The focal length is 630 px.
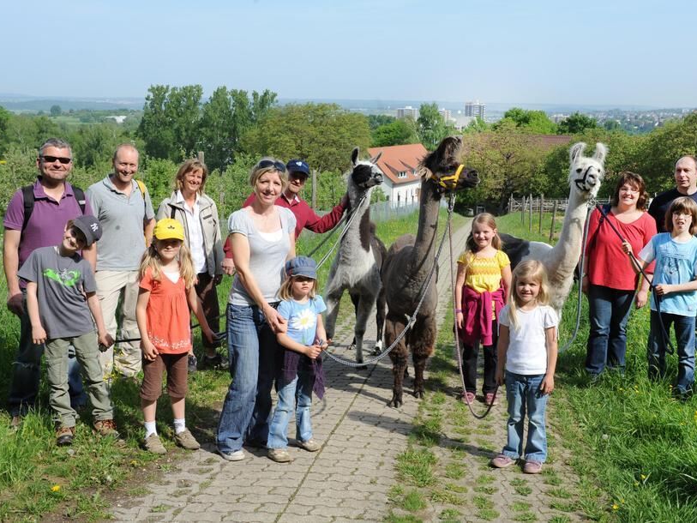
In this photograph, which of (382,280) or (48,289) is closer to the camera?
(48,289)

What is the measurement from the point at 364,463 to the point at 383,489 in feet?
1.42

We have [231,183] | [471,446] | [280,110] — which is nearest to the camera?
[471,446]

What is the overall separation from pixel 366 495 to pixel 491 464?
3.36 feet

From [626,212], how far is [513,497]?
311 cm

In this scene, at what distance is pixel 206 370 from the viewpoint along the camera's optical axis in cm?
642

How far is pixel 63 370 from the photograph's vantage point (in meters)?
4.35

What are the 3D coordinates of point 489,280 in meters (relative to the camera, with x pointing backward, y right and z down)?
(-5.49, 1.24, 0.17)

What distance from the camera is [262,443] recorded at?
15.5ft

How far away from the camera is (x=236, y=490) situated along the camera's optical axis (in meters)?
3.98

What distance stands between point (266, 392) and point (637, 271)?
3.36 m

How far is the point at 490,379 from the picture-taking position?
5819 mm

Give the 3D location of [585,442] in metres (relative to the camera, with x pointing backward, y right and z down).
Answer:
(-4.80, 1.83, 1.40)

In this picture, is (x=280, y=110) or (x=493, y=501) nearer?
(x=493, y=501)

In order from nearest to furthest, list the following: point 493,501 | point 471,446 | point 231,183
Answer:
point 493,501 < point 471,446 < point 231,183

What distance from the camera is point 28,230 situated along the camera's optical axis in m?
4.39

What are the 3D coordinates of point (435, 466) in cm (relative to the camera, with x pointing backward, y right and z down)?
(-444, 61, 146)

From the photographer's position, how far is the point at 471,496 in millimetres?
3967

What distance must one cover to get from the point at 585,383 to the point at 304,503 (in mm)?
3452

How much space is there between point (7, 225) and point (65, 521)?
6.48 feet

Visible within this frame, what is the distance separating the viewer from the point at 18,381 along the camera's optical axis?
4556 mm

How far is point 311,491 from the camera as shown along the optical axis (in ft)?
13.0

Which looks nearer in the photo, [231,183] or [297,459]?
[297,459]
